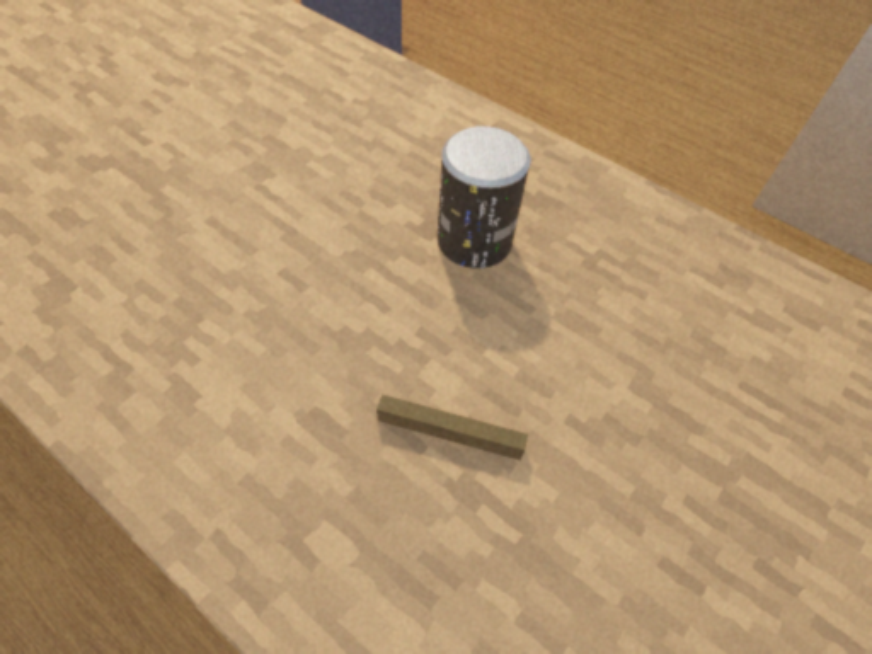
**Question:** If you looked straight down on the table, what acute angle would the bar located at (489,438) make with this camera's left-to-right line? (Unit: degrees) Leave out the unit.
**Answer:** 16

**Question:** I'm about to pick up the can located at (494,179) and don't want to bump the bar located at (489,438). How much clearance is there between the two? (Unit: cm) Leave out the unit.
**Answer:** 15.7

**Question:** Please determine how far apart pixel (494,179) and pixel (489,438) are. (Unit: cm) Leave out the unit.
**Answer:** 20.3

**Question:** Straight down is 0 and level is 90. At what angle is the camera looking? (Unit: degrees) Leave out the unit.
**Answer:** 34

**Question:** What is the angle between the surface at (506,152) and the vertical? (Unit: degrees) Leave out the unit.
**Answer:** 90

